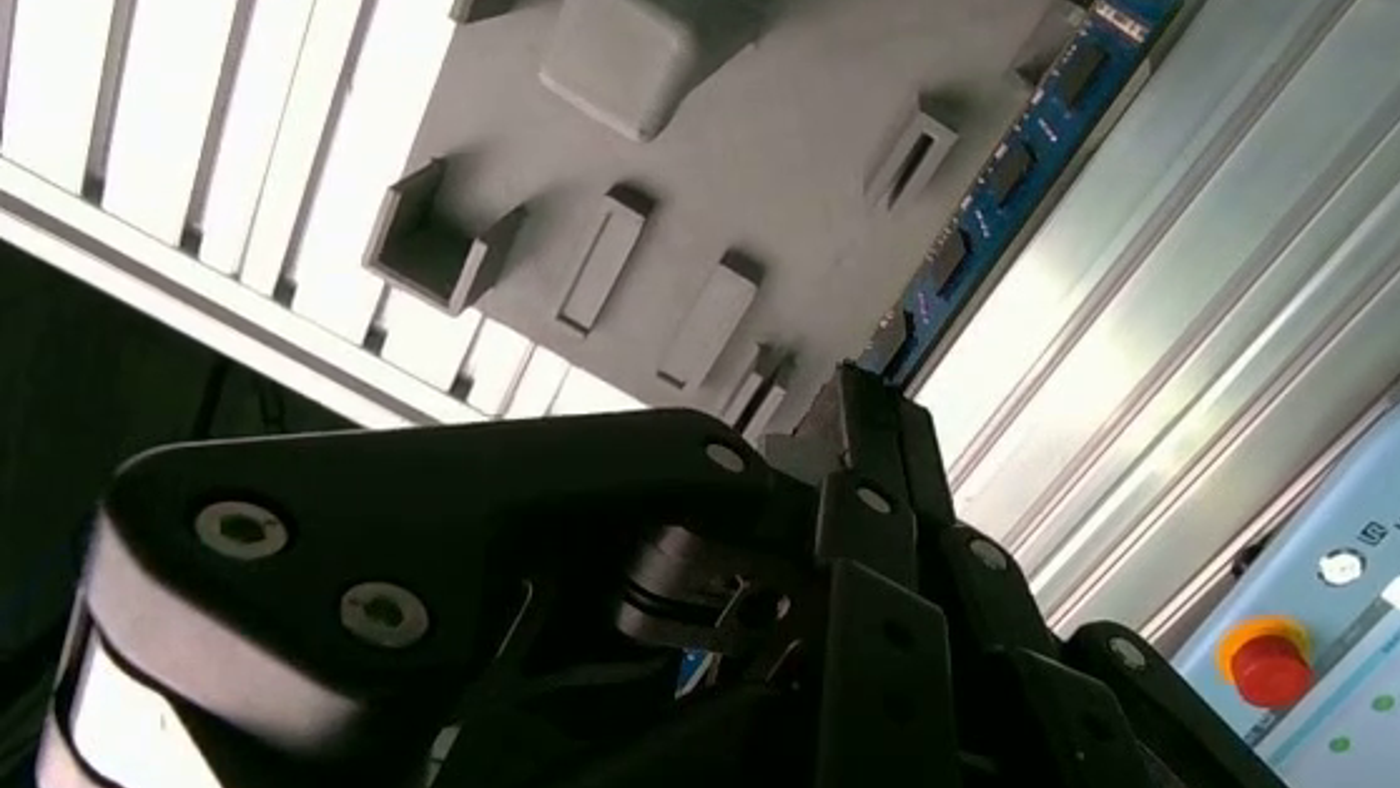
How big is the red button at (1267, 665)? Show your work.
Real size ≈ 3.0 cm
Edges: (1252, 639), (1289, 705)
Size in pixels = √((1289 - 1252)² + (705 - 639)²) = 76 px
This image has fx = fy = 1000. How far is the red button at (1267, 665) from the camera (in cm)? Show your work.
Depth = focal length · real size / size in pixels = 1000 · 3.0 / 76 = 39.5 cm
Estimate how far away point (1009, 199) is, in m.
0.157
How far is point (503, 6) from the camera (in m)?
0.322
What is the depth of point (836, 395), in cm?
15.0
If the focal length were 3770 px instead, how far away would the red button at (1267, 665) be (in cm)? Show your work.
Depth = focal length · real size / size in pixels = 3770 · 3.0 / 76 = 148.8 cm
